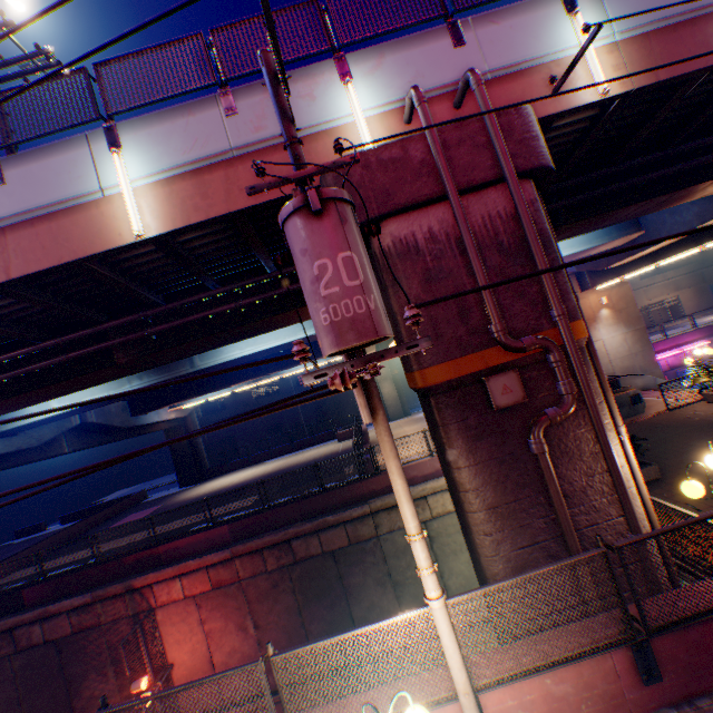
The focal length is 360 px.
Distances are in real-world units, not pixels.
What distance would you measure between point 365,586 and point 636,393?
14.4 metres

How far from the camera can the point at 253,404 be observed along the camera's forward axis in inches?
1890

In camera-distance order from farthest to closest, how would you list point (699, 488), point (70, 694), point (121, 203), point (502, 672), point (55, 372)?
point (70, 694) → point (55, 372) → point (121, 203) → point (699, 488) → point (502, 672)

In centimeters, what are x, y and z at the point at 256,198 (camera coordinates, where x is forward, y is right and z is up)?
(737, -206, 326)

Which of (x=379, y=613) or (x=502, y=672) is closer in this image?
(x=502, y=672)

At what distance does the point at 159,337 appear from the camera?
10.7m

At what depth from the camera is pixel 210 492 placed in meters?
28.8

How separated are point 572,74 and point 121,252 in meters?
10.2

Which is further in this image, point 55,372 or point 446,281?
point 55,372

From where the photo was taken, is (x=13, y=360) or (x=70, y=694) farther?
(x=70, y=694)

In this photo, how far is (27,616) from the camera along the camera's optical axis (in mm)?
14703

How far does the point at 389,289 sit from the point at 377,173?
2117mm

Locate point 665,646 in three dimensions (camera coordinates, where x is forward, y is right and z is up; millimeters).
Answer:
(4664, 4045, -3797)

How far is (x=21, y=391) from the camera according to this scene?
10578 millimetres

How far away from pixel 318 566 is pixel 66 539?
2417 cm

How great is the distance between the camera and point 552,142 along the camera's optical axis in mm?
9094

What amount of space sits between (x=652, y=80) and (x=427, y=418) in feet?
28.0

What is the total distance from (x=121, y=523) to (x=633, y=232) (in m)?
37.9

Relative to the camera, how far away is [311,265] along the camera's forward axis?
360cm

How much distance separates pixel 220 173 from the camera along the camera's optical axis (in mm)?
7410

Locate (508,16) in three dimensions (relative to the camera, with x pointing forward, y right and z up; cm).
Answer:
(757, 323, 722)

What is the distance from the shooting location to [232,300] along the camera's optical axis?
10727 mm

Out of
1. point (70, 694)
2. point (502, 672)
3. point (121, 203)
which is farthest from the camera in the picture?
point (70, 694)
